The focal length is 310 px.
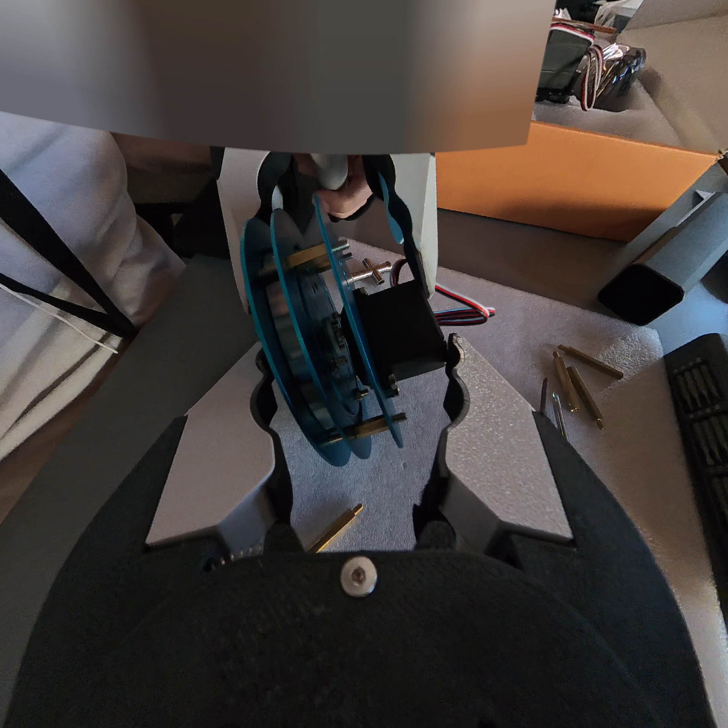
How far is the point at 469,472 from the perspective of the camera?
72 mm

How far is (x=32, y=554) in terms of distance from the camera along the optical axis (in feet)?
0.490

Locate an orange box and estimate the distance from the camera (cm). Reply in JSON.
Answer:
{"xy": [551, 189], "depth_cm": 28.2}

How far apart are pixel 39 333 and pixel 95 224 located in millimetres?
85

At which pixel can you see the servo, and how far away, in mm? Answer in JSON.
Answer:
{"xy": [390, 327], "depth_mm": 134}

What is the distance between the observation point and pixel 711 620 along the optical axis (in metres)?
0.156

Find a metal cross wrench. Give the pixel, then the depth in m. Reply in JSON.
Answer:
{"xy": [368, 272], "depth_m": 0.247}

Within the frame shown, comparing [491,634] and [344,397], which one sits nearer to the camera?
[491,634]

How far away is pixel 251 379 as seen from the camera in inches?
4.04

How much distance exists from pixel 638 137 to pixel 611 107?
0.089m

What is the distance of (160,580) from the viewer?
0.053 meters

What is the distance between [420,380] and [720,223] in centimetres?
31.0

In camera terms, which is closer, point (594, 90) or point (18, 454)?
point (18, 454)

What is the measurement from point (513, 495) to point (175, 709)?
0.212 feet

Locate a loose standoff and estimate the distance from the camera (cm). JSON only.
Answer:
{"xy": [339, 527], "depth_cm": 15.8}

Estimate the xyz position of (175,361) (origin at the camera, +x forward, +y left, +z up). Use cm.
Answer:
(20.7, 12.8, 0.1)

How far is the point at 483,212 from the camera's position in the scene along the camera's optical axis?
313 millimetres

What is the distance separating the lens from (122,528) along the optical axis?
6.1 centimetres

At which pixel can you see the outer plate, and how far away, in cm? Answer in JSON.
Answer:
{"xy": [260, 315], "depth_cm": 9.6}

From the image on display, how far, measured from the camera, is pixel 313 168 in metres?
0.203

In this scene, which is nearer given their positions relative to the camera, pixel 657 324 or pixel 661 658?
pixel 661 658

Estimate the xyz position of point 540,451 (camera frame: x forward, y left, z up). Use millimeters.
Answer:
(77, -44, -22)
